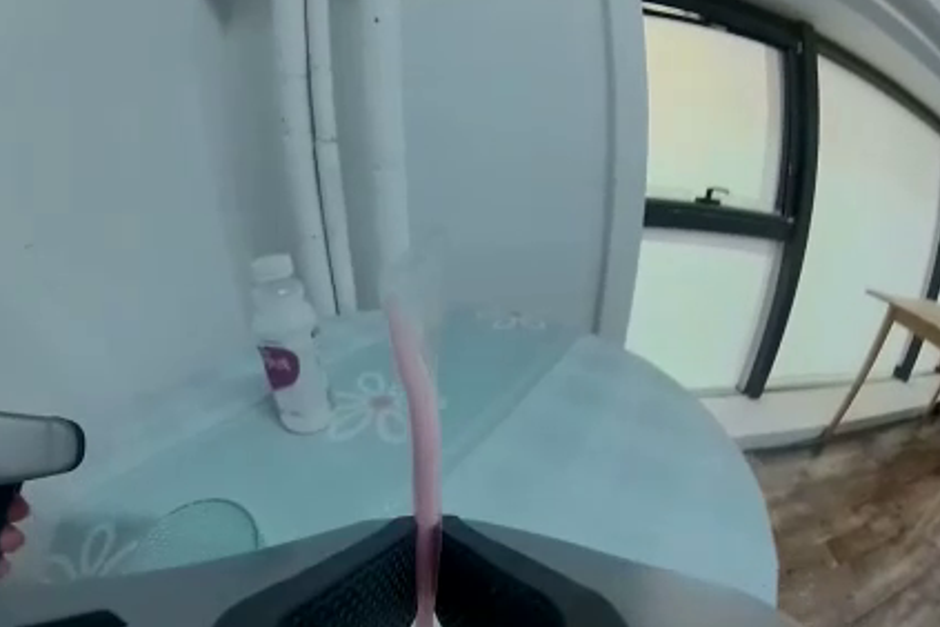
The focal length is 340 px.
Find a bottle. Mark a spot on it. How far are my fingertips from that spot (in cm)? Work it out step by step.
Where the fingertips would meet: pixel (406, 512), depth ≈ 10.7 cm
Bottle: pixel (283, 319), depth ≈ 30.7 cm
Ahead = object depth − fingertip depth = 30.7 − 10.7 = 20.0 cm
Right of the fingertips ≈ -13.1 cm
Down from the fingertips ≈ -8.6 cm
Distance = √(ahead² + right² + down²) = √(20.0² + (-13.1)² + (-8.6)²) = 25.4 cm
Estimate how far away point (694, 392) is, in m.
1.32
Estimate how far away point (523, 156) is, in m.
0.76
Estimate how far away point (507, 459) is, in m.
0.32
